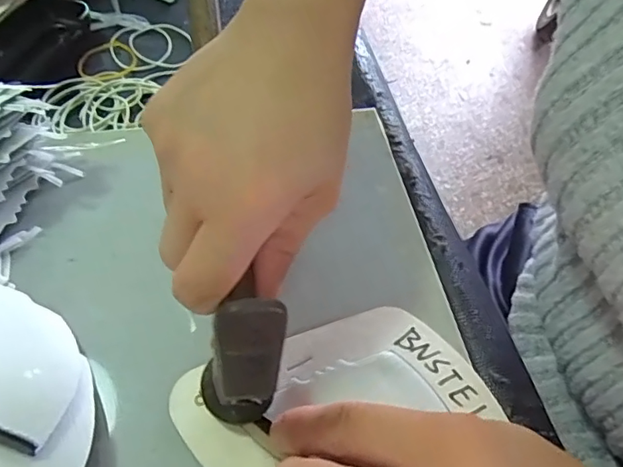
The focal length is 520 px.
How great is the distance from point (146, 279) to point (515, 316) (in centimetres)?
23.2

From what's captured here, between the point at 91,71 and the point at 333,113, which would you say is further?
the point at 91,71

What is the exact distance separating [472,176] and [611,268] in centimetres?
118.2

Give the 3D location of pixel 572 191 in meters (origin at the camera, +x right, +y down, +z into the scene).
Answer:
(0.103, -0.017, 0.212)

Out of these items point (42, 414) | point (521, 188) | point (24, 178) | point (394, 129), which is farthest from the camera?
point (521, 188)

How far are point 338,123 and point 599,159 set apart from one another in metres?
0.098

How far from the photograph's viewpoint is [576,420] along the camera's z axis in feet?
1.012

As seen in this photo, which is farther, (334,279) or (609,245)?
(334,279)

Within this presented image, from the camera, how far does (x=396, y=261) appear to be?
0.280 meters

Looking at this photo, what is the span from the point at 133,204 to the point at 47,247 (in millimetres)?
49

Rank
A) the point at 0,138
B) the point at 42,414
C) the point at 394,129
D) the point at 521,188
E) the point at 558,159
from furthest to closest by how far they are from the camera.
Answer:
the point at 521,188 > the point at 394,129 > the point at 0,138 > the point at 558,159 > the point at 42,414

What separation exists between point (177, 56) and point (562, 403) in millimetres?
348

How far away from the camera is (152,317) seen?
25.1 cm

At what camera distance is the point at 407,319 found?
0.252 metres

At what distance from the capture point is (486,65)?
1620 millimetres

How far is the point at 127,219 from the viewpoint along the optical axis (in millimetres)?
281

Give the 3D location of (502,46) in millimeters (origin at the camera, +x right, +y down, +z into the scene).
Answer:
(618, -608, 1687)

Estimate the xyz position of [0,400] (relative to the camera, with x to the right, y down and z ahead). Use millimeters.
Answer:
(-111, 60, 184)

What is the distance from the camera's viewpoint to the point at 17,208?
27.0 centimetres

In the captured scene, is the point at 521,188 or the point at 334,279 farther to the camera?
the point at 521,188

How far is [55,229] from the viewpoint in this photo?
272 millimetres

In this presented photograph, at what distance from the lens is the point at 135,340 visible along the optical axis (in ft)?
0.796

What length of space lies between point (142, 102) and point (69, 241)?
13.1cm
